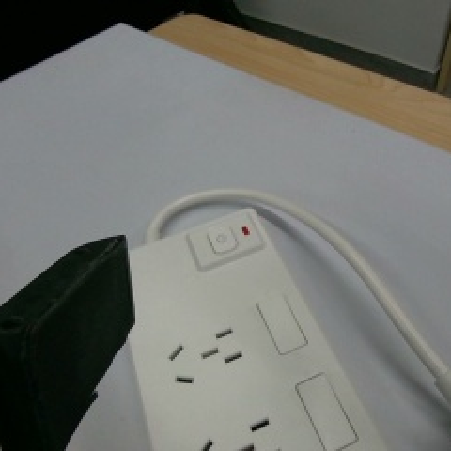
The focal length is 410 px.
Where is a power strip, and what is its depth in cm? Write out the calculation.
Location: (248, 389)
Edges: (142, 391), (319, 327)
Apparent size = √((319 - 142)² + (391 - 327)²) = 188 px
Actual size ≈ 8.3 cm
Distance from the camera = focal length × actual size / apparent size = 410 × 8.3 / 188 = 18.1 cm
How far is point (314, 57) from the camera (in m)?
0.437
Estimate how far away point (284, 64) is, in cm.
43.0
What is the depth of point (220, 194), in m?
0.270
